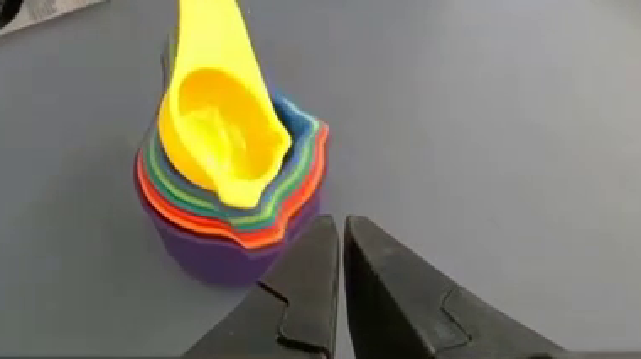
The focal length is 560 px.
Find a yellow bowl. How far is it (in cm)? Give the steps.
Position in the image: (225, 137)
Edges: (160, 108), (259, 69)
Apparent size = √((259 − 160)² + (108 − 69)²) = 106 px
Real size ≈ 4.2 cm
Depth = focal length × real size / apparent size = 560 × 4.2 / 106 = 22.2 cm
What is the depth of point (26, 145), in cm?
31.1
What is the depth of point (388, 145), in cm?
30.4
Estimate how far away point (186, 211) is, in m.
0.206
